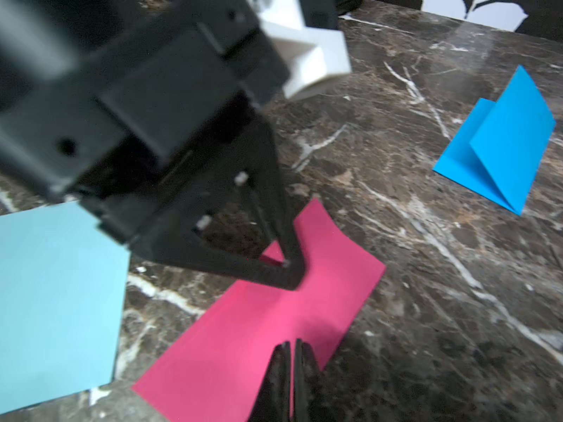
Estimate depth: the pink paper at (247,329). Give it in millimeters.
117 millimetres.

